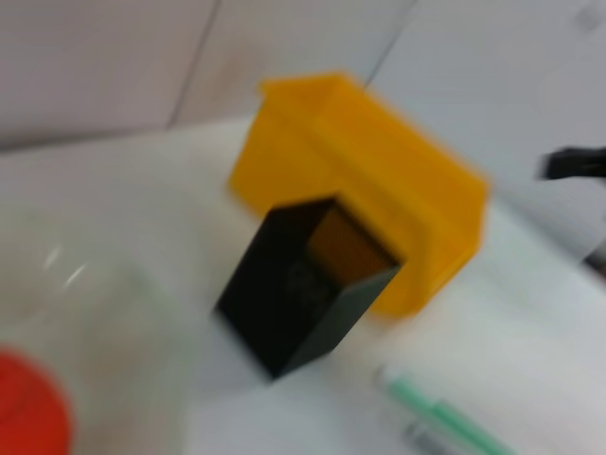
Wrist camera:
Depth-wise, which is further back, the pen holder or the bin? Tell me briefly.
The bin is deeper.
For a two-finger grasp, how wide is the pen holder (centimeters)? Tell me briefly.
Maybe 11.8 cm.
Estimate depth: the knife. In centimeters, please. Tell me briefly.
43.6 cm from the camera.
